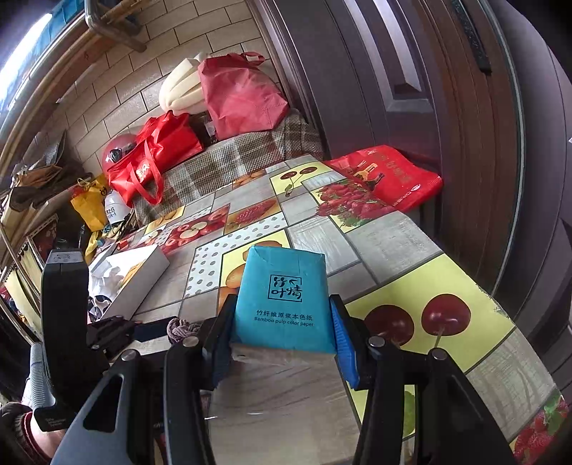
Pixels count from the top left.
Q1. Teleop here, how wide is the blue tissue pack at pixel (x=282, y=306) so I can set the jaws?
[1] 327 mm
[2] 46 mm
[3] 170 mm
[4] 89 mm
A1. [2]

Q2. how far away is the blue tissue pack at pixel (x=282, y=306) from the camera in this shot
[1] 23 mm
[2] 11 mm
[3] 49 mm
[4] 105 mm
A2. [4]

